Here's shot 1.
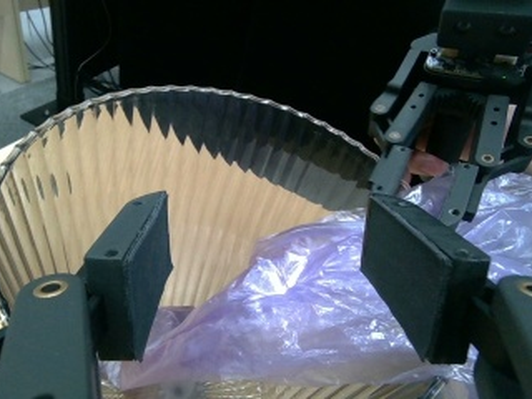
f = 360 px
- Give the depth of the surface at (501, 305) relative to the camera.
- 64mm
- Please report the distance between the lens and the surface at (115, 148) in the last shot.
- 215mm
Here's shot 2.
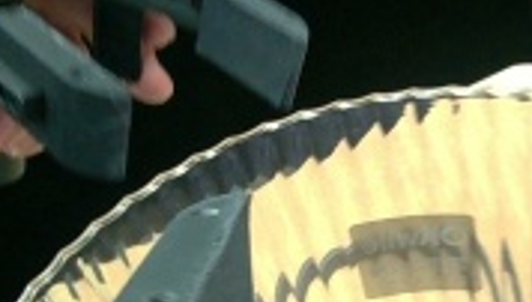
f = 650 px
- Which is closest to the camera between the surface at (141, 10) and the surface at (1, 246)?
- the surface at (141, 10)
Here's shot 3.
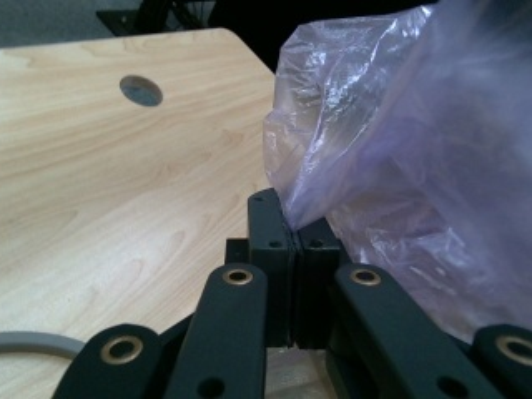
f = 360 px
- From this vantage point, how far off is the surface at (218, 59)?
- 523mm
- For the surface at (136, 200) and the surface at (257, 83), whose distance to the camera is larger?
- the surface at (257, 83)
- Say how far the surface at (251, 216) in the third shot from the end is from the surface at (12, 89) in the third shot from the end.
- 1949mm
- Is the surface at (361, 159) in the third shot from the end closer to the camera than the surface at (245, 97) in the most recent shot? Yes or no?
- yes
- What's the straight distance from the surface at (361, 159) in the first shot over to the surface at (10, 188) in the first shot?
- 203mm
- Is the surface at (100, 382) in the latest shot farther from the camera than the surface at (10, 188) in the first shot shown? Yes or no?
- no
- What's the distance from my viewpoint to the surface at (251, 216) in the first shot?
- 276mm
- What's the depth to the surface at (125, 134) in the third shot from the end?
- 217mm
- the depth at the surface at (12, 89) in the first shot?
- 1671mm
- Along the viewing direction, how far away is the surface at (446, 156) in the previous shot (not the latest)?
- 222mm
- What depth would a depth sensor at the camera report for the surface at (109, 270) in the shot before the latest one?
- 212mm
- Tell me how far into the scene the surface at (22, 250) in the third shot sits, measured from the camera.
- 247mm
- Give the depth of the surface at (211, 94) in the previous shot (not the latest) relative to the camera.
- 1321mm
